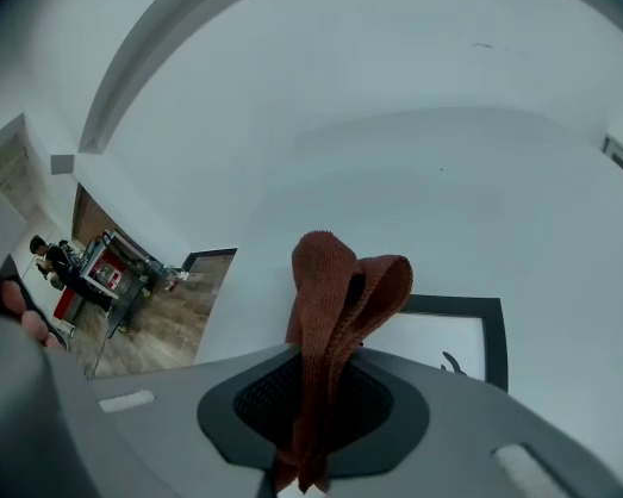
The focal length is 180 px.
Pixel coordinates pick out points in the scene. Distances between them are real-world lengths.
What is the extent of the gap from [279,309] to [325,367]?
96 millimetres

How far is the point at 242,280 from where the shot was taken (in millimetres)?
212

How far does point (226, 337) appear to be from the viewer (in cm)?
16.9

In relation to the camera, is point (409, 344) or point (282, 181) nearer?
point (409, 344)

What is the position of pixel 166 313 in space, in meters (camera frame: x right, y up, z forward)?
(-1.365, -0.590, 1.376)

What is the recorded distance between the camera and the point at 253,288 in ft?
0.645

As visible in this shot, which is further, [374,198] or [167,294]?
[167,294]

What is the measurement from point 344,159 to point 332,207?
0.511ft

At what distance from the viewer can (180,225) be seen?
1.275 metres

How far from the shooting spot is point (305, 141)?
0.520 metres

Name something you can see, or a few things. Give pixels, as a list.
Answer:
- cloth (336, 300)

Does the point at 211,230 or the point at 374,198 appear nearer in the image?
the point at 374,198

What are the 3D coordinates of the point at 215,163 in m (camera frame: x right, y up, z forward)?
(-0.487, 0.429, 0.809)

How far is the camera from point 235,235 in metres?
1.217

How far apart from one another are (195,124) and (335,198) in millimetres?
851

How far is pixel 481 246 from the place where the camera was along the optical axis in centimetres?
12.6

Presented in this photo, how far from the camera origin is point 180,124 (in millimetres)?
656

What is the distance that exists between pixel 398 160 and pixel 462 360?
29.0 cm
